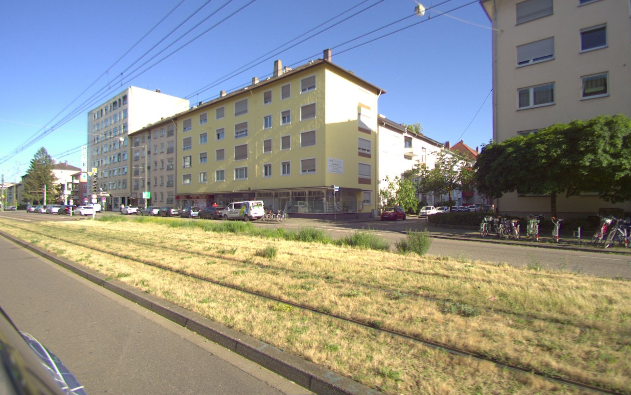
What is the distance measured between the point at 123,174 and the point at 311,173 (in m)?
51.6

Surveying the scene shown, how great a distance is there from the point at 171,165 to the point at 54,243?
45.3m

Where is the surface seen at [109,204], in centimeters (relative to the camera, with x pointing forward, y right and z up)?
(7369, -4519, -172)

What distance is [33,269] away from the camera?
7912mm

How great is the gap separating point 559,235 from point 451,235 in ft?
15.4

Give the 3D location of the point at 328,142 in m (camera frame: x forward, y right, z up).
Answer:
(32.97, 1.78, 5.23)

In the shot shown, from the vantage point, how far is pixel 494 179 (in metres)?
17.0

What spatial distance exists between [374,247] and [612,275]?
18.1 feet

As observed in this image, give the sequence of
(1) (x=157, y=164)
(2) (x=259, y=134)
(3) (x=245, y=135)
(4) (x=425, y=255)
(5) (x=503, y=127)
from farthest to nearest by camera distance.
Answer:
1. (1) (x=157, y=164)
2. (3) (x=245, y=135)
3. (2) (x=259, y=134)
4. (5) (x=503, y=127)
5. (4) (x=425, y=255)

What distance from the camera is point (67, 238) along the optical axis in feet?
45.6

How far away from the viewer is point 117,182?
228 ft

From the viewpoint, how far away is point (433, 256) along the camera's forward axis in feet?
32.3

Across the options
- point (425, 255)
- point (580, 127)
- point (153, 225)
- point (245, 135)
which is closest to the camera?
point (425, 255)

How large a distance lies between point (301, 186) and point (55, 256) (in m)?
26.5

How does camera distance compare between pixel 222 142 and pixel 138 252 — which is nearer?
pixel 138 252

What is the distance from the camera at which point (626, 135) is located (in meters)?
13.8

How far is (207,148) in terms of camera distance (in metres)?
47.0

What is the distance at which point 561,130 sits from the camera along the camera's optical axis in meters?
15.4

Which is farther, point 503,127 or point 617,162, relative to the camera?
point 503,127

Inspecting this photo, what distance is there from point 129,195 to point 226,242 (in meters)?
63.2

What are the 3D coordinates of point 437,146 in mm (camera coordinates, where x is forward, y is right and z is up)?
(64790, 25140, 9612)

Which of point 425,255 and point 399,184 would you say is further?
point 399,184

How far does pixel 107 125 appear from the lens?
73808 mm
